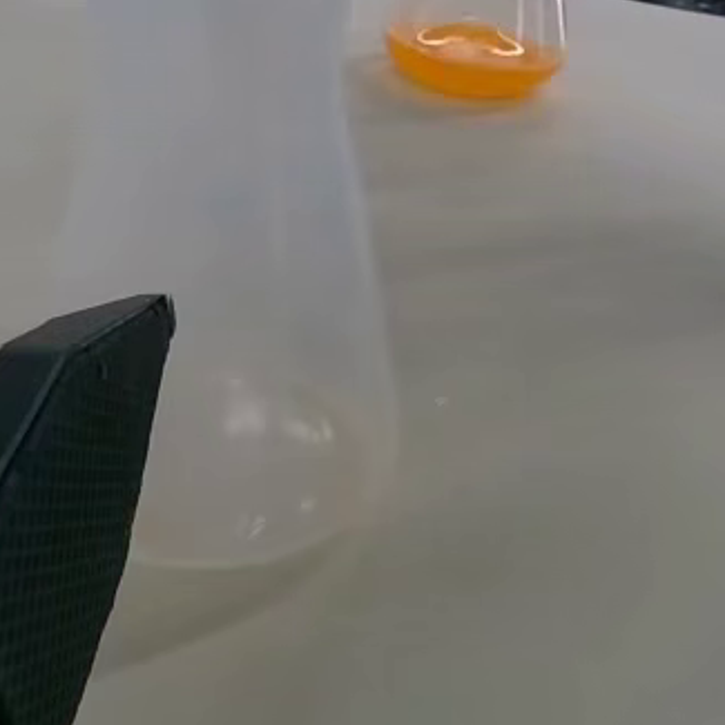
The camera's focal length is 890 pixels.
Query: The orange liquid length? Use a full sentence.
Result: In the real world, the longest dimension of the orange liquid is about 9.1 centimetres.
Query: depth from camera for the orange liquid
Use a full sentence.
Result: The scene depth at the orange liquid is 45.6 centimetres.
